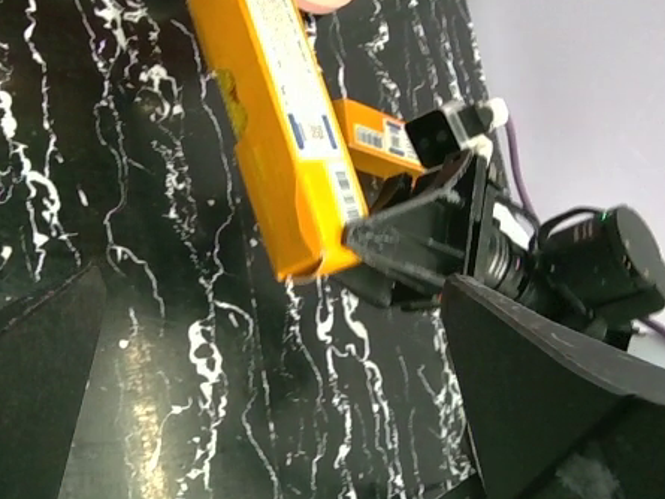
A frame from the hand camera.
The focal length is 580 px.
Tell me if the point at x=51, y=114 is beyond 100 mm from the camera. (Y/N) Y
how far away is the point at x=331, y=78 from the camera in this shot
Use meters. It's roughly 0.576 m from the lens.
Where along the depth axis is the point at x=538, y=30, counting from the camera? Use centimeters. It's roughly 85.8 cm from the lens.
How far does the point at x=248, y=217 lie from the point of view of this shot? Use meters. Maybe 0.460 m.
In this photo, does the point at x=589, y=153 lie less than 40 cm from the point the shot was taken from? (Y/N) N
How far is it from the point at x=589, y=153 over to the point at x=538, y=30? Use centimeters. Looks like 19.7 cm.
